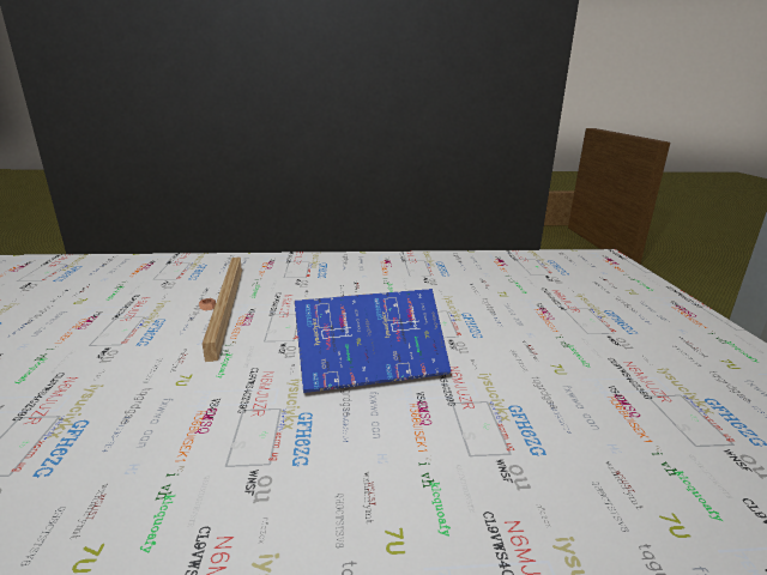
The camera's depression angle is 23°.
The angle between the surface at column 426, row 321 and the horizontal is 42°.
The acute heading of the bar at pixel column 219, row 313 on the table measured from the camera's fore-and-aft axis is 10°.
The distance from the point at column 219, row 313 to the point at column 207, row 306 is 5.8 cm.
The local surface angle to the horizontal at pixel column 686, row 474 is 0°.
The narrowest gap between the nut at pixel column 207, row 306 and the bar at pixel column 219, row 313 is 0.7 cm.
